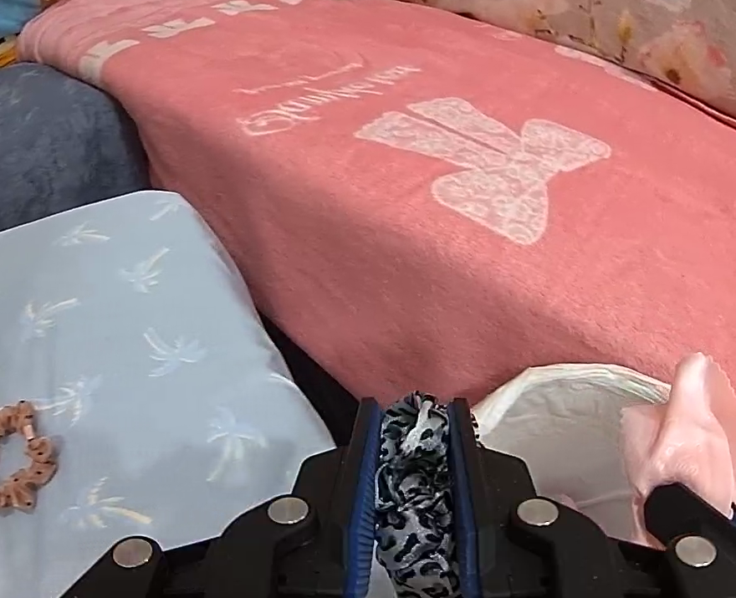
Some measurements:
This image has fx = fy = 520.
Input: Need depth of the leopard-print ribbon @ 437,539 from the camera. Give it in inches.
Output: 3.8 inches
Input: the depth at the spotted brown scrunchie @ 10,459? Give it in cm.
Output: 26.3 centimetres
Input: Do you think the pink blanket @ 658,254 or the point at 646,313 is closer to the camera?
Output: the point at 646,313
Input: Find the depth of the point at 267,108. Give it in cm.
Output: 52.0 centimetres
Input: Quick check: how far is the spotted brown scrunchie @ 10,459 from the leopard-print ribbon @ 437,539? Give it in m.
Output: 0.304 metres
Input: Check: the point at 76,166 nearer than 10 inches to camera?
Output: no
